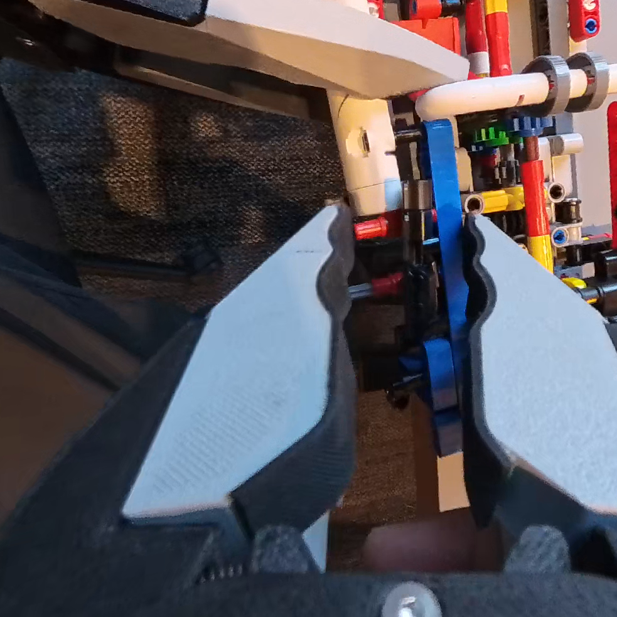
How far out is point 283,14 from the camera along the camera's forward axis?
11.0 centimetres

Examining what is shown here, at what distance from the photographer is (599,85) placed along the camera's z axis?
11.1cm

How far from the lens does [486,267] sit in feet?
0.341

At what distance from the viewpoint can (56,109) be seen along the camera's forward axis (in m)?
0.775

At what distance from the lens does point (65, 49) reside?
0.529 feet

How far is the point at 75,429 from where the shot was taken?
0.299 meters

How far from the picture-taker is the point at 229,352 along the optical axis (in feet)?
0.302

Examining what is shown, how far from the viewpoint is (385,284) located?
15.0 cm

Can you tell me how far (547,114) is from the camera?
0.120 meters

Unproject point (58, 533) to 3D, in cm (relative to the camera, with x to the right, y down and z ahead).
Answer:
(-2.8, 2.6, 7.0)
